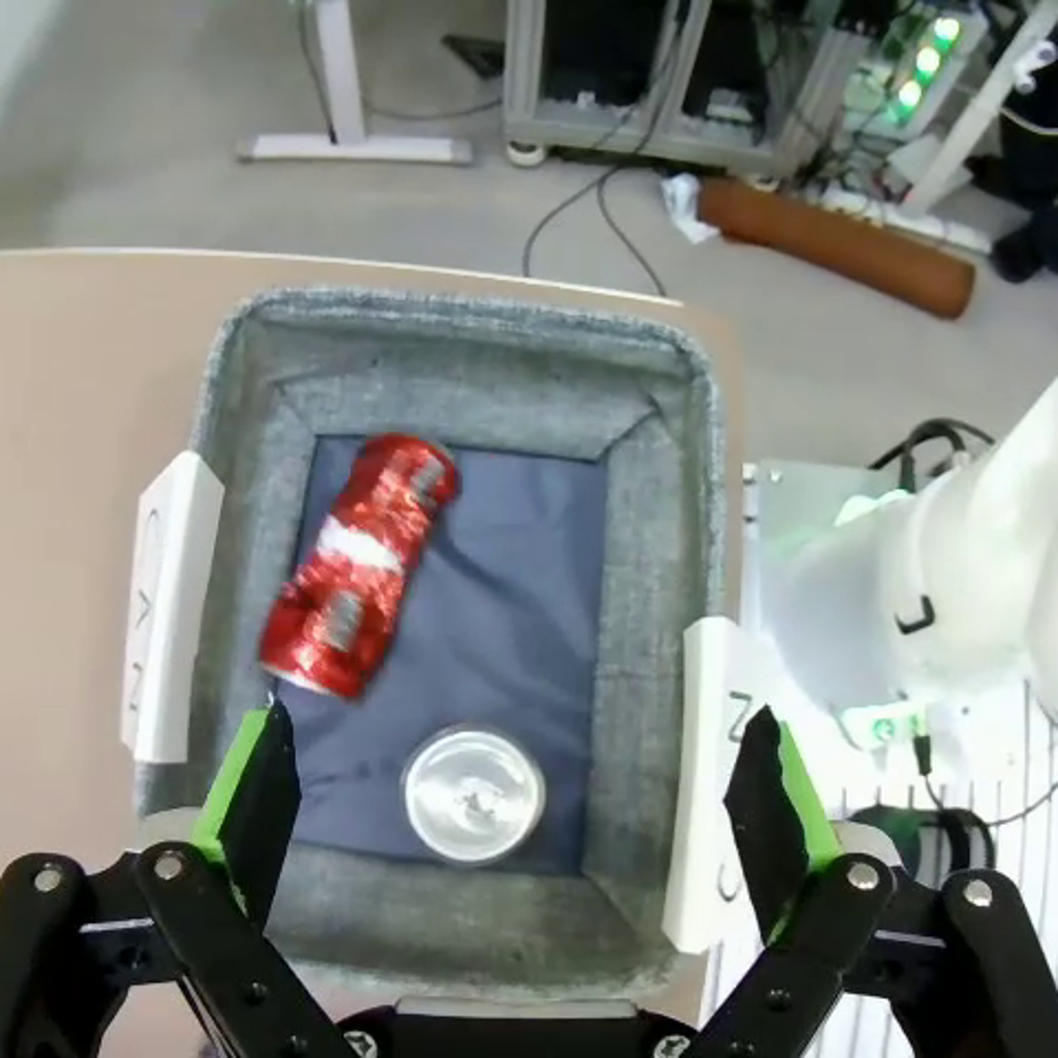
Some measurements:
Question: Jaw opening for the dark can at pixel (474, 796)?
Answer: It measures about 2.0 inches.

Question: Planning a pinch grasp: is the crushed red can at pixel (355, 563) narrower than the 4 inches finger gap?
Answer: yes

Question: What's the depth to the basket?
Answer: The camera is 15.3 inches from the basket.

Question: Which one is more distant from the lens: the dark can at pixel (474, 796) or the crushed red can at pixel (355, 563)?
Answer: The crushed red can, I'd say.

